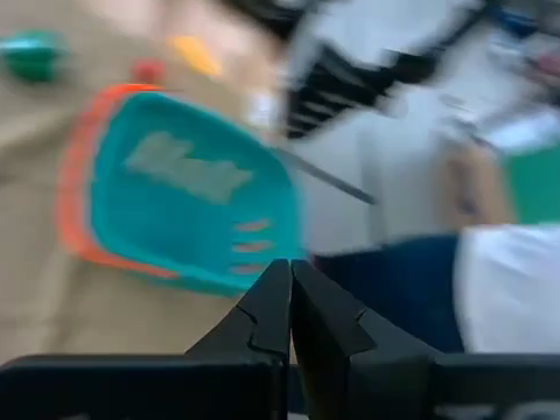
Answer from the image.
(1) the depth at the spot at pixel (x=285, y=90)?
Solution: approx. 64.3 cm
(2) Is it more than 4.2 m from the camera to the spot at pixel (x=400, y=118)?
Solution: nope
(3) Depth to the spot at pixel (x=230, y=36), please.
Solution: approx. 58.7 cm
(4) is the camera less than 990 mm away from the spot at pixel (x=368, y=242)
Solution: nope
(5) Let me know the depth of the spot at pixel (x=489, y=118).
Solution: approx. 400.1 cm
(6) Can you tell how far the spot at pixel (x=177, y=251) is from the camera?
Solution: approx. 40.4 cm
